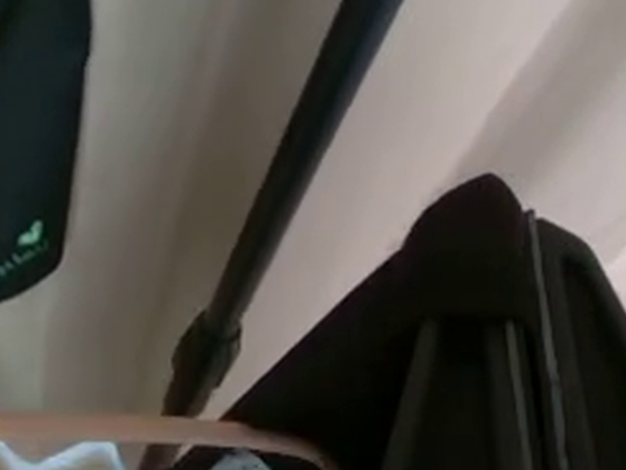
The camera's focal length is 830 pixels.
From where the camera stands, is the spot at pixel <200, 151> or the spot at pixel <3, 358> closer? spot at pixel <200, 151>
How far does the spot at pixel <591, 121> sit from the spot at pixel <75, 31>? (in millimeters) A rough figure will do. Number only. 341
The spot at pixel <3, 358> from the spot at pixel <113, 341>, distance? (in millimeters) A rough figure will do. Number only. 161
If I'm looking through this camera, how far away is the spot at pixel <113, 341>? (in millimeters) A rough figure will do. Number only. 982
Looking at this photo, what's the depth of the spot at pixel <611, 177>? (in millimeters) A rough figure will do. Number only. 551
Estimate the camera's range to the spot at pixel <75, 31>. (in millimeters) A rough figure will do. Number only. 553
